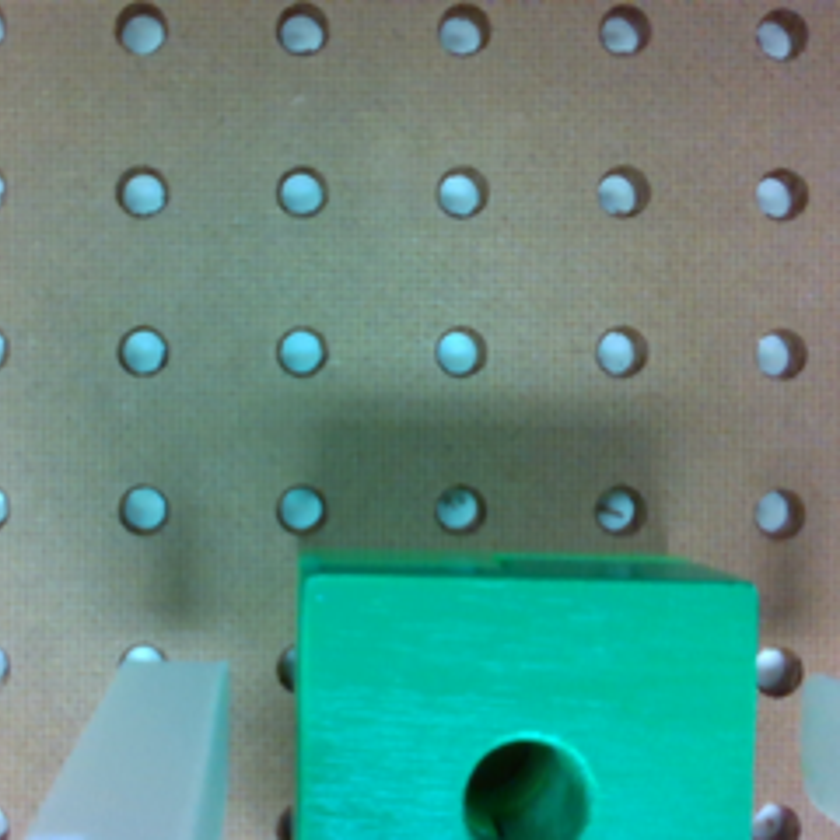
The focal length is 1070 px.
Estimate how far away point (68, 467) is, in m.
0.165
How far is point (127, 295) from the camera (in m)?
0.165
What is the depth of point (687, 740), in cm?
13.6
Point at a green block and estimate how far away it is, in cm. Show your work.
Position in the image: (491, 698)
Edges: (297, 695), (752, 702)
Size in pixels = √((752 - 297)² + (702 - 695)²) = 455 px
True size ≈ 5.7 cm
Depth = focal length · true size / size in pixels = 1070 · 5.7 / 455 = 13.4 cm
